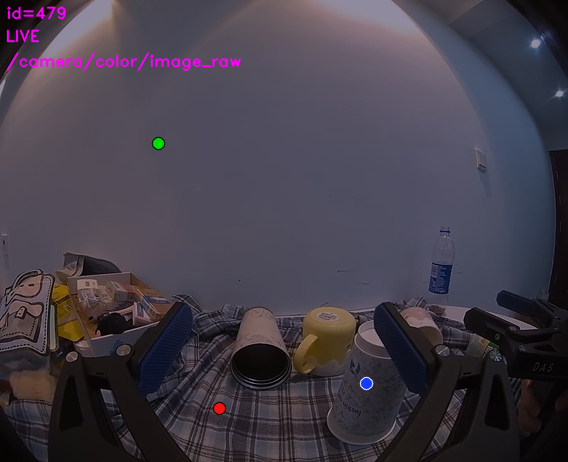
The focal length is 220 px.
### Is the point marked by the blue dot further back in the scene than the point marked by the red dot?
no

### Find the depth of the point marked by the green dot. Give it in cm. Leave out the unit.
43.4

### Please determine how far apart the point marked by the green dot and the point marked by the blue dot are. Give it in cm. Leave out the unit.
59.0

